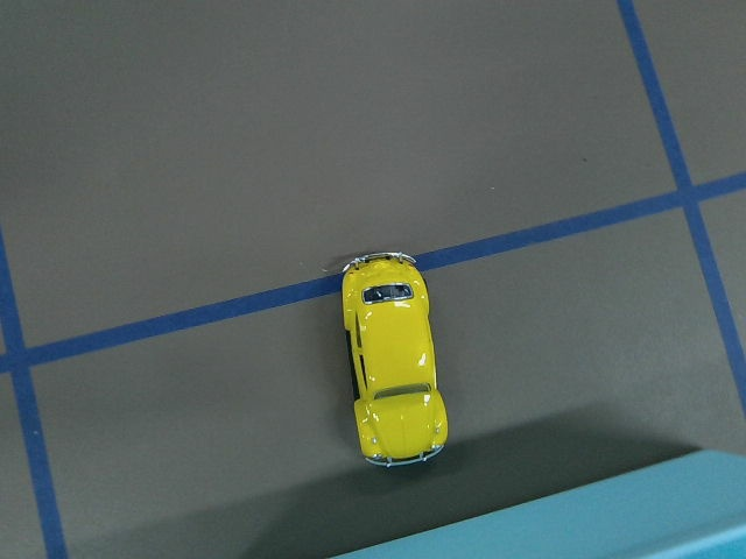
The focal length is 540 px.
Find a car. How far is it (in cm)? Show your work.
Location: (400, 407)
Opposite edges: (375, 253), (408, 462)
Span in the image = sqrt((408 - 375)^2 + (462 - 253)^2) = 212 px
Physical span ≈ 11.0 cm
Depth = focal length * physical span / span in the image = 540 * 11.0 / 212 = 28.0 cm
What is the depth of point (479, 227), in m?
0.304
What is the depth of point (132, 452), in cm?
28.5
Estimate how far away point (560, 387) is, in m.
0.303
